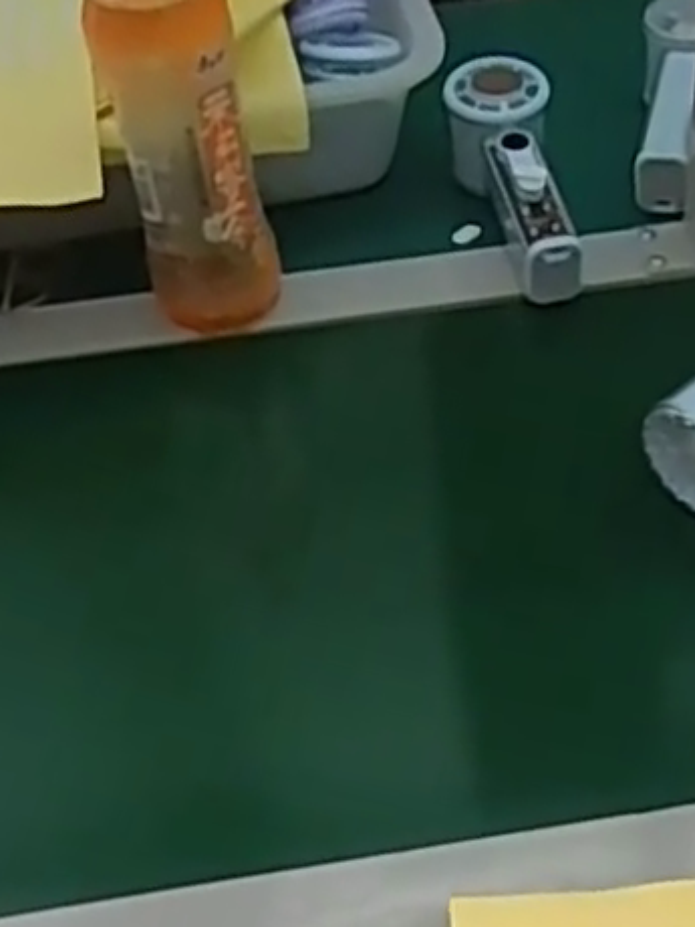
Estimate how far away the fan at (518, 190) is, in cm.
70.9
